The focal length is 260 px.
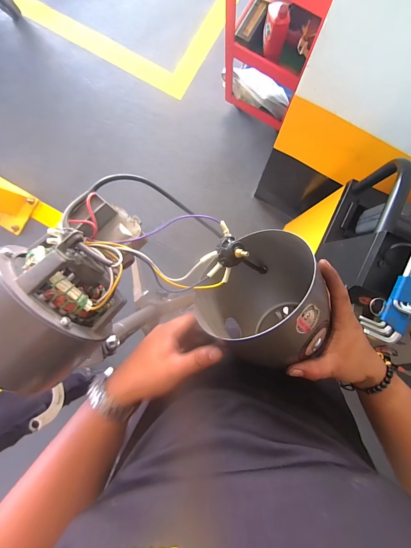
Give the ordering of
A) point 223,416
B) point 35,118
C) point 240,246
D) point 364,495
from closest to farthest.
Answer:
point 364,495 < point 223,416 < point 240,246 < point 35,118

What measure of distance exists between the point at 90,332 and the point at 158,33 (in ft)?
5.893

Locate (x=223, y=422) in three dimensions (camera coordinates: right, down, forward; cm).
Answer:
(1.9, 14.6, 27.0)

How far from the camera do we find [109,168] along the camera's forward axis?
1.427m

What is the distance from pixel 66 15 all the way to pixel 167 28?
529mm

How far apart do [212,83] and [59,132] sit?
2.867 feet

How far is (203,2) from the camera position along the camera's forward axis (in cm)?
136.7

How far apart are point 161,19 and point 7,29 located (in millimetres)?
804

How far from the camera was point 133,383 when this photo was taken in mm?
311

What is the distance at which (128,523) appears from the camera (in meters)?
0.203

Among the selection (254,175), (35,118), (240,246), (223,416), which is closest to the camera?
(223,416)

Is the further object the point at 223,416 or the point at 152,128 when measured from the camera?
the point at 152,128

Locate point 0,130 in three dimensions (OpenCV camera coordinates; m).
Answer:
(-1.085, -0.776, 1.400)

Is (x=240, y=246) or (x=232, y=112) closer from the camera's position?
(x=240, y=246)

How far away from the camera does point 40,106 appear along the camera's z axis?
55.24 inches

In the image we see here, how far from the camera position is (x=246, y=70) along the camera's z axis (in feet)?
3.515

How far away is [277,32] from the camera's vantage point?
31.28 inches

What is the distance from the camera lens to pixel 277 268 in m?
0.385

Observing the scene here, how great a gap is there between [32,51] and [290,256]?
1.861 metres

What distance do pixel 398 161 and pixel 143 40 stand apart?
161.0 centimetres

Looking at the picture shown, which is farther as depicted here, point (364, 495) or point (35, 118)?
point (35, 118)

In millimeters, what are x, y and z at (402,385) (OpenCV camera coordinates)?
(244, 135, 320)

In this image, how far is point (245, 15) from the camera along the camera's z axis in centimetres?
87.4
